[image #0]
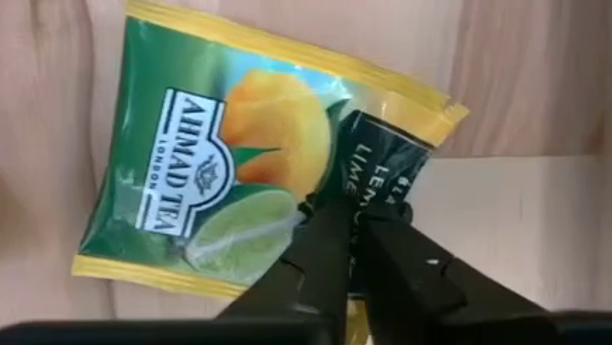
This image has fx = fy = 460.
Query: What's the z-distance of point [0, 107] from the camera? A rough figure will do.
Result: 105 millimetres
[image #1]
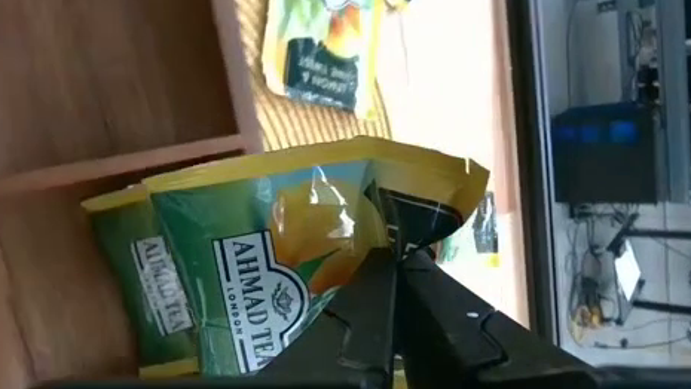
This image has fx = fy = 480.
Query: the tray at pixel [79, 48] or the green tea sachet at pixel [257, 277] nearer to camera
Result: The green tea sachet
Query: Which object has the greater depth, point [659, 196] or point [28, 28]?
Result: Point [659, 196]
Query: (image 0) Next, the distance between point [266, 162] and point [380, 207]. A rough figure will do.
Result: 27 millimetres
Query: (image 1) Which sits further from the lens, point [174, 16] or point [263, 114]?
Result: Point [263, 114]
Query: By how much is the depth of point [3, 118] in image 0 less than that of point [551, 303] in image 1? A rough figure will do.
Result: 283 millimetres
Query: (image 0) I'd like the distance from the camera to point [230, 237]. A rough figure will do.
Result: 108 millimetres
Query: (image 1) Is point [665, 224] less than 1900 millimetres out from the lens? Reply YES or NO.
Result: NO
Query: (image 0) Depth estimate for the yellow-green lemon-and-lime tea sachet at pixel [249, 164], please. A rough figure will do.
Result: 102 millimetres
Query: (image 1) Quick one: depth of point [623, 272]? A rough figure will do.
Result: 2899 millimetres
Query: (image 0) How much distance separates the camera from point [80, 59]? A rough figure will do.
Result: 102 millimetres
